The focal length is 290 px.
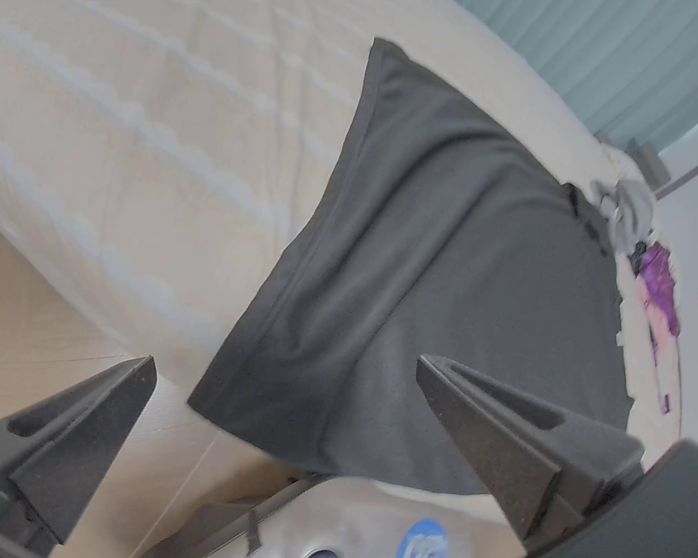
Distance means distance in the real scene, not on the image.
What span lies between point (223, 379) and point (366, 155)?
0.18m

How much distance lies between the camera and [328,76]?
23.3cm

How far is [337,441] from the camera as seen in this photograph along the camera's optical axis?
0.517 ft

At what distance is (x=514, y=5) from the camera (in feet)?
3.07

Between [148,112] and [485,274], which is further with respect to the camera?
[485,274]

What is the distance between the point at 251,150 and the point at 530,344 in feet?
0.93

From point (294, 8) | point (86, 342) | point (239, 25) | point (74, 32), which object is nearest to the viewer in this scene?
point (74, 32)

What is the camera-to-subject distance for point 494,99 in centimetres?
44.1

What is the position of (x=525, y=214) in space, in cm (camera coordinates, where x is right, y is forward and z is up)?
(21.2, 32.2, 6.8)

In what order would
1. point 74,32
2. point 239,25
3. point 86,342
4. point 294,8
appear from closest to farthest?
1. point 74,32
2. point 239,25
3. point 294,8
4. point 86,342

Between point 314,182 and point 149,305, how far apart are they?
12.9 cm

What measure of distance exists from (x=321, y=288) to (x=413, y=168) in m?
0.14

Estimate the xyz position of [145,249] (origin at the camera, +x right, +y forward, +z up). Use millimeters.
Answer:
(-105, 126, 12)

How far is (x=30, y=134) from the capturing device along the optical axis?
0.306 ft

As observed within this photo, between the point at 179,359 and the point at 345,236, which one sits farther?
the point at 345,236

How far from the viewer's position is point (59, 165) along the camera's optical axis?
0.342 ft

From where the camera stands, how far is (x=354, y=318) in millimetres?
169

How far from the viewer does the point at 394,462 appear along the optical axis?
171mm

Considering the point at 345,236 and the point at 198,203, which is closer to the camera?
the point at 198,203

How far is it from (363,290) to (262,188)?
88 millimetres

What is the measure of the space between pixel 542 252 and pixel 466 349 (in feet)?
0.63

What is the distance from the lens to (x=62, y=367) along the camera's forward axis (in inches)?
13.82

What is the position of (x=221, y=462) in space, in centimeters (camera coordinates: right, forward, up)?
(-21.1, 46.1, -34.6)
